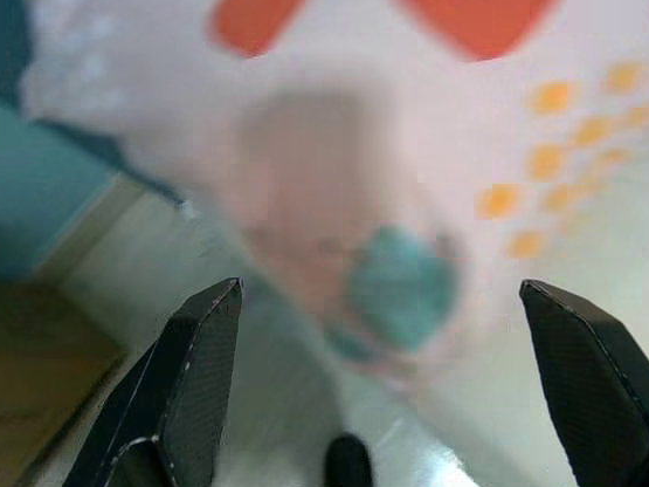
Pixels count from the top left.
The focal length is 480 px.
Question: Estimate the camera's range to the surface at 157,472. Reply in plain English.
Answer: Its depth is about 7.1cm.

Question: From where this photo was taken, how far away is the surface at 440,82? Reply in plain English.
Answer: Roughly 18.9cm.

Question: the camera and the surface at 142,237 less than 200cm apart?
Answer: Yes

Question: Does the surface at 135,407 or the surface at 12,301 sit farther from the camera? Reply in plain English.
Answer: Probably the surface at 12,301.

Question: Not the pixel distance, the real one: how far is the surface at 159,367 from the surface at 440,82? Reply in plain English.
Answer: Straight line: 15.8cm.

Question: What's the depth to the surface at 234,320? Reply in plain English.
Answer: The camera is 10.7cm from the surface at 234,320.

